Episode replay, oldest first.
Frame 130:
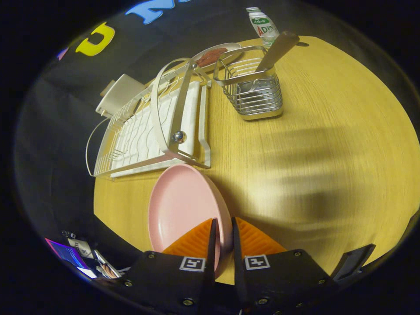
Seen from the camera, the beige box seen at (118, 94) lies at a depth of 431mm.
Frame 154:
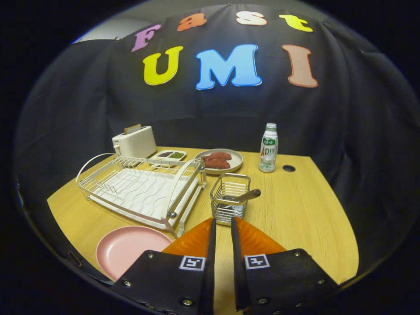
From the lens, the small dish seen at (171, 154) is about 694mm away.
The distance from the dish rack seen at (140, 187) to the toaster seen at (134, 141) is 285mm.
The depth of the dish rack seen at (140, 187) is 428mm.
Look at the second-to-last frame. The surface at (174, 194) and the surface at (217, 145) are 114mm apart.
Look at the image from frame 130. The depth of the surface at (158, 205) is 233mm.
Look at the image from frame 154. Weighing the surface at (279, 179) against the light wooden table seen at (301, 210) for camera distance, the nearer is the light wooden table seen at (301, 210).
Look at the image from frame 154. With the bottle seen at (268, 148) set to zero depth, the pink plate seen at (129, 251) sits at -255mm.
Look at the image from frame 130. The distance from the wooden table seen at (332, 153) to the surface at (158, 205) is 287mm.
